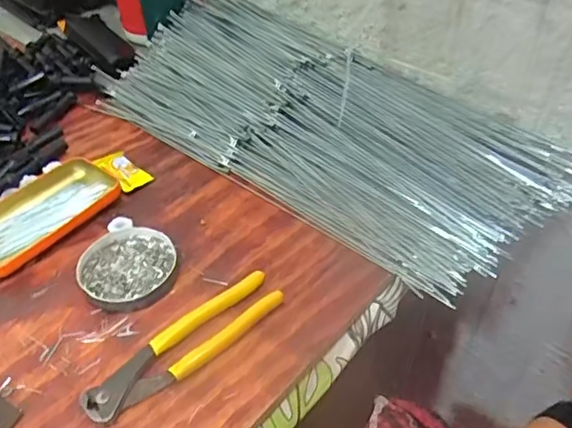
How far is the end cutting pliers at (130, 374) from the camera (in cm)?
41.6
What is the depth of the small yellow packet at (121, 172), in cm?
56.0
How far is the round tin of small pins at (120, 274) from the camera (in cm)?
47.2
